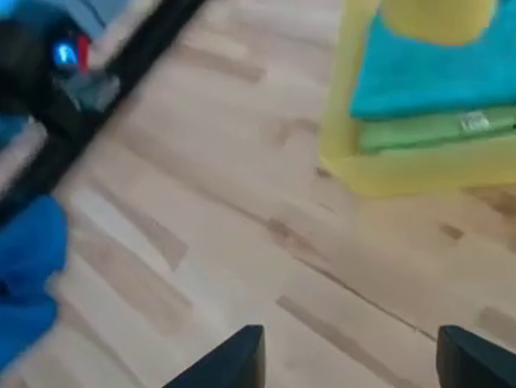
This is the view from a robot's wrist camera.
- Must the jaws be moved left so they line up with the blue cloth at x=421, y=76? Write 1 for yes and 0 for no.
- 0
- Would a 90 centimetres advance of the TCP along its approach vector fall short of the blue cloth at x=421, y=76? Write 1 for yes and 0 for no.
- 0
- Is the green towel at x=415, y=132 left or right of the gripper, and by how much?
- 7.5 centimetres right
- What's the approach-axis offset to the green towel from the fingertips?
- 34.9 centimetres
